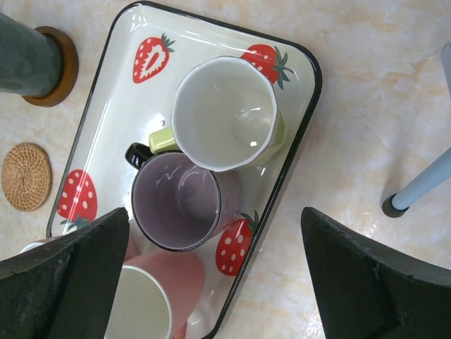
Q: Q: how far are the fingertips from the purple cup at column 186, row 197, in centimetres? Just the number.
A: 20.3
Q: how far from the tan woven coaster at column 26, row 173 are the gripper tips right now
Answer in centimetres. Just the number.
A: 40.4
Q: For alignment with the strawberry tray at column 132, row 92, is a rightward move of the end effector required? (yes/no)
A: no
Q: What's the camera's distance to the strawberry tray at column 132, row 92, in centimetres? Just the number.
A: 38.1
